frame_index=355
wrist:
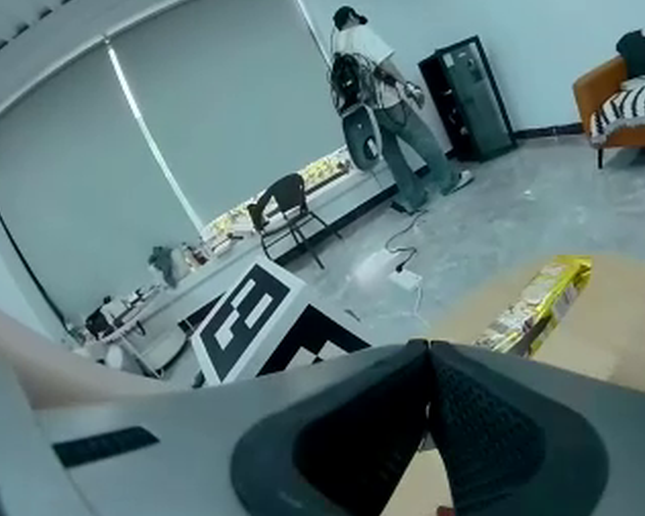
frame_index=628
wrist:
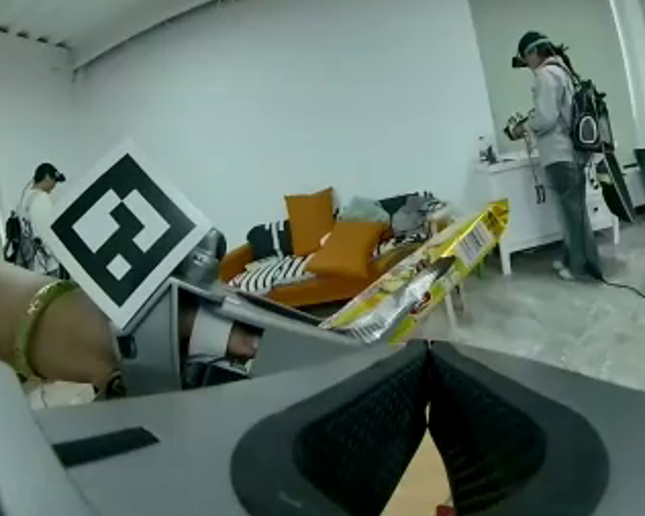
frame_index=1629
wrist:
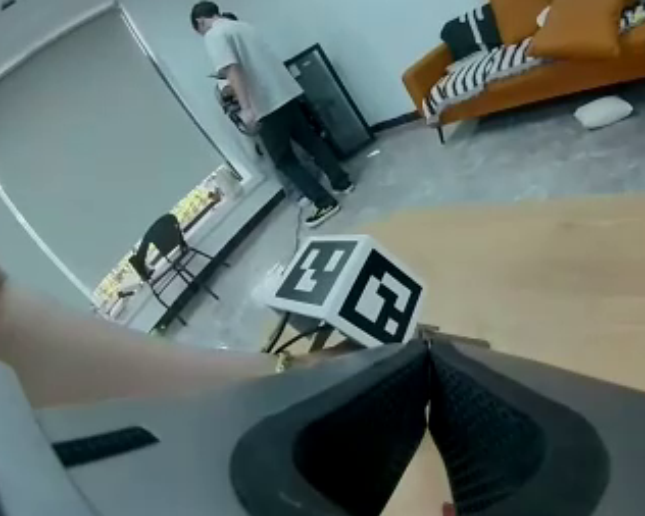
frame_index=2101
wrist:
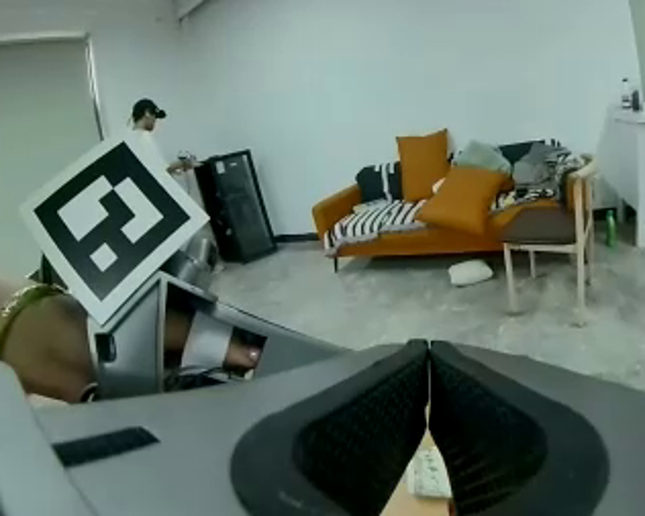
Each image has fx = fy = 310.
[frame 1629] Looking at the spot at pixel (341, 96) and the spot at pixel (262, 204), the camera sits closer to the spot at pixel (341, 96).
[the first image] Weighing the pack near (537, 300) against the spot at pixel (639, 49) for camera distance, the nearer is the pack near (537, 300).
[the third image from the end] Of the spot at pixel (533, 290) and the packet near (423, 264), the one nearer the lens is the packet near (423, 264).
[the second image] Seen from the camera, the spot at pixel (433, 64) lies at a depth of 6.4ft.
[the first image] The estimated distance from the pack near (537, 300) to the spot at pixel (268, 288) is 0.7ft.
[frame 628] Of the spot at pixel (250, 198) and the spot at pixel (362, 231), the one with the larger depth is the spot at pixel (250, 198).
